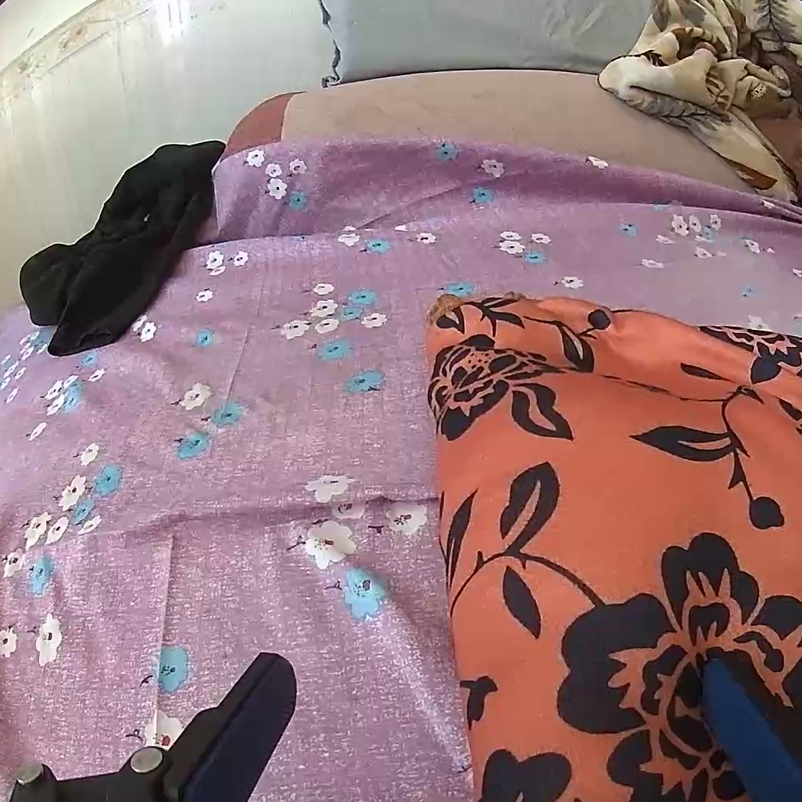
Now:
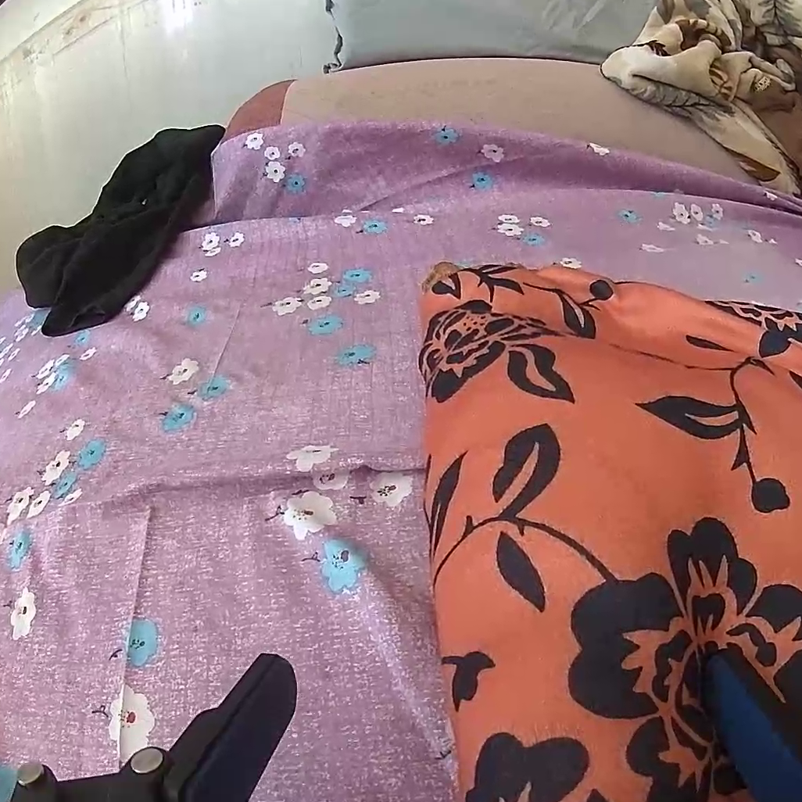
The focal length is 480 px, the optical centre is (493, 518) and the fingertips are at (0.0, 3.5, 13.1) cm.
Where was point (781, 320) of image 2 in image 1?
[773, 344]
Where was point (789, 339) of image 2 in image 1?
[780, 363]
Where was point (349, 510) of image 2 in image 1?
[368, 540]
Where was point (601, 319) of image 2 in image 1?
[599, 349]
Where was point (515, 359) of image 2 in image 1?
[518, 400]
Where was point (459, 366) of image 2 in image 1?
[466, 405]
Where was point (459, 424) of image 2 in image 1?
[468, 463]
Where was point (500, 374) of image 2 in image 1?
[505, 415]
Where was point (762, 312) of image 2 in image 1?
[754, 336]
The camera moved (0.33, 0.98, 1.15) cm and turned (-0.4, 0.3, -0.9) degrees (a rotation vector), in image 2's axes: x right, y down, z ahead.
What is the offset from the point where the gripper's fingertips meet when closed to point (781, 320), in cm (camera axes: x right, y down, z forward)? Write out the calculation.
In image 1: (773, 344)
Lens distortion: too large to triangulate
Depth ≈ 19.5 cm
Right of the camera ≈ 14.5 cm
Down from the camera ≈ -10.0 cm
Offset = (right, down, depth) - fingertips = (14.5, -10.0, 19.5) - (0.0, 3.5, 13.1) = (14.5, -13.5, 6.4) cm
Is that point where the fingertips would close? no
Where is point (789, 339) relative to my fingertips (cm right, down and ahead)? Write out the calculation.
In image 1: (780, 363)
Lens distortion: too large to triangulate
Depth ≈ 18.9 cm
Right of the camera ≈ 14.4 cm
Down from the camera ≈ -8.7 cm
Offset = (right, down, depth) - fingertips = (14.4, -8.7, 18.9) - (0.0, 3.5, 13.1) = (14.4, -12.2, 5.8) cm
Is that point where the fingertips would close? no
